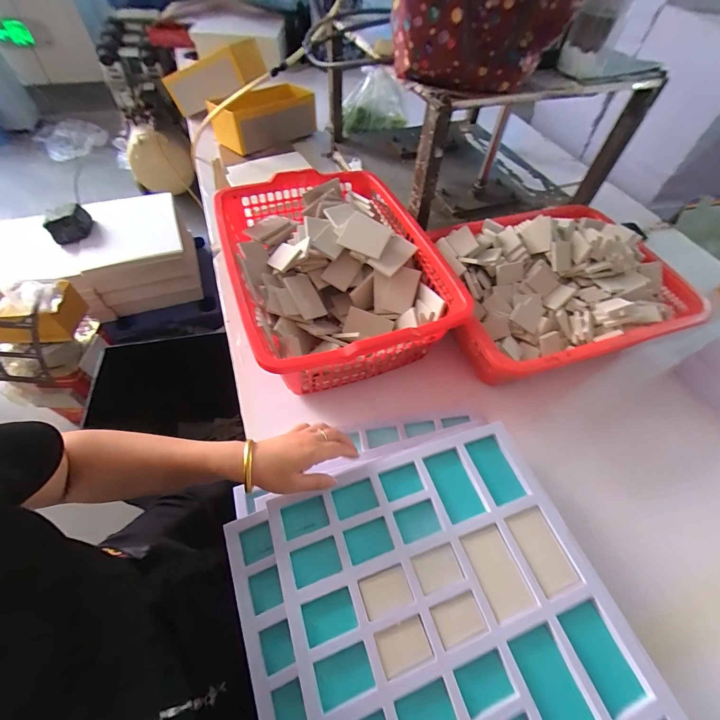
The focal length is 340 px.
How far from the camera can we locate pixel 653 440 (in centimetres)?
57.7

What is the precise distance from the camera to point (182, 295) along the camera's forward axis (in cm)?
145.6

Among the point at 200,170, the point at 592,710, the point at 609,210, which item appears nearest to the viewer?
the point at 592,710

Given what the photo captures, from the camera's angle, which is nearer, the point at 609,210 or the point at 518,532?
the point at 518,532

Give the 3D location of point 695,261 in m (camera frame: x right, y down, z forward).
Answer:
(0.797, -0.235, 0.804)

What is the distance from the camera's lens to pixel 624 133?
2.322 ft

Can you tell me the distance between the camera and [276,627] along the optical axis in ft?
1.203

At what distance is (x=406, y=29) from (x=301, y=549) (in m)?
0.737

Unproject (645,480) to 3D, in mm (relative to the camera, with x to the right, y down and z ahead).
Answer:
(457, 193, 543)

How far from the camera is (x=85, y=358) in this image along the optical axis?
1.072 m

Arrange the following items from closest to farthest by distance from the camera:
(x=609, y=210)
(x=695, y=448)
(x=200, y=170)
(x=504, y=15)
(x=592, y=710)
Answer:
(x=592, y=710), (x=504, y=15), (x=695, y=448), (x=609, y=210), (x=200, y=170)

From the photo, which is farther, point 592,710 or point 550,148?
point 550,148

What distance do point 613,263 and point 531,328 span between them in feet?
0.578

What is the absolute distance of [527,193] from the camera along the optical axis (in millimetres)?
892

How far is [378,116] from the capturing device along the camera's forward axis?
1.034 meters

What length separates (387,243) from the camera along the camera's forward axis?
64.7cm

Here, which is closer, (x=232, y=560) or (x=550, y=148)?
(x=232, y=560)

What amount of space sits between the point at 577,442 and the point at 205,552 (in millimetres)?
614

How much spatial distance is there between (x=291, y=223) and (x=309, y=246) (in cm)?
13.7

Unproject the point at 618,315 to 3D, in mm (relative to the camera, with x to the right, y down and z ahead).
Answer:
(441, -76, 577)

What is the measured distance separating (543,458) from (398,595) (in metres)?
0.349

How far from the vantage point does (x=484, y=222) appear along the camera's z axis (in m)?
0.697

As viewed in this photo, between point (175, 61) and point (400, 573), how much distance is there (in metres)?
2.259
